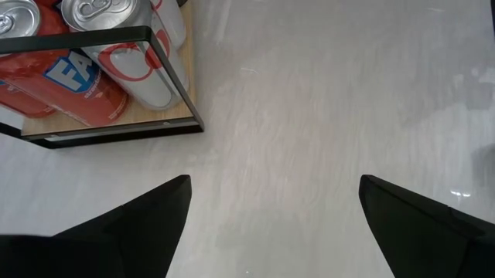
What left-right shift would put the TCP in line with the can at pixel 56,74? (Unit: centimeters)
My estimate is 15.6 cm to the left.

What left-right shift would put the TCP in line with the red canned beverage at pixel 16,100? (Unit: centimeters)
My estimate is 23.3 cm to the left.

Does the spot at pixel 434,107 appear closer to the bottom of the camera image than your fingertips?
No.

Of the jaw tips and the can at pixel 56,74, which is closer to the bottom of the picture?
The jaw tips are nearer the bottom of the picture than the can at pixel 56,74.

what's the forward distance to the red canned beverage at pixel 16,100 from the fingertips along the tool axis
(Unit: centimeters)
Roughly 13.8 cm.

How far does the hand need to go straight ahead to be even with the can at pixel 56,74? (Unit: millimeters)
95 mm from the fingertips.

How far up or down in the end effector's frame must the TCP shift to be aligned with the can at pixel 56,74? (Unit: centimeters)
It's 3.9 cm up in the gripper's frame.

